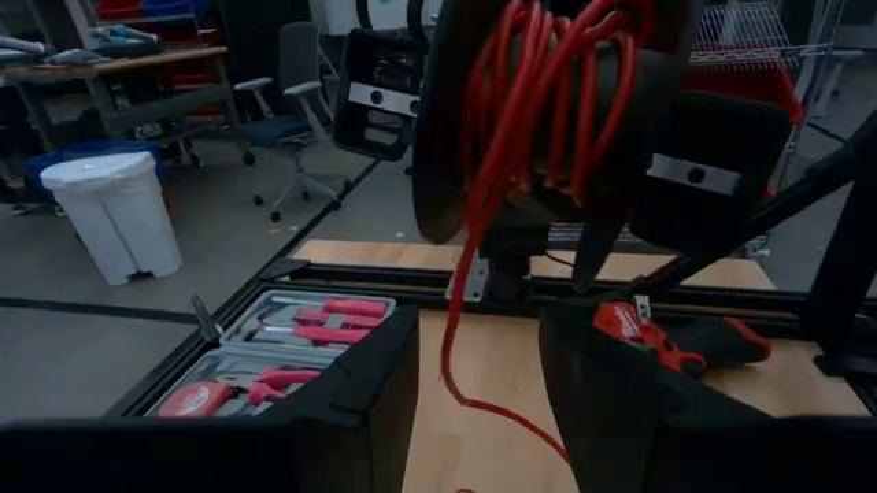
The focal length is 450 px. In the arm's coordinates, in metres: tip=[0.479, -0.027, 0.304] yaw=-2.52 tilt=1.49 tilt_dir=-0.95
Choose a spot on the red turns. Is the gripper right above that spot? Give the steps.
Red turns: pixel (524, 103)
Going straight down, the gripper lands at: (482, 327)
Error right in the picture ≈ 0.006 m
Error up in the picture ≈ -0.012 m, after correcting for the viewing angle (in raw pixels, the point is above the landing spot)
Picture right, in the arm's axes = (cos(yaw), sin(yaw)) = (cos(-2.52), sin(-2.52)) = (-0.813, -0.582)
Picture up, in the arm's axes = (-sin(yaw), cos(yaw)) = (0.582, -0.813)
Move = error right × picture right + error up × picture up = 0.006 × (-0.813, -0.582) + (-0.012) × (0.582, -0.813) = (-0.012, 0.006) m
Target = tip + move = (0.479, -0.027) + (-0.012, 0.006) = (0.467, -0.021) m
Length of the move = √((-0.012)² + 0.006²) = 0.013 m
Lined up (within 0.02 m)? 0.013 < 0.02, so yes
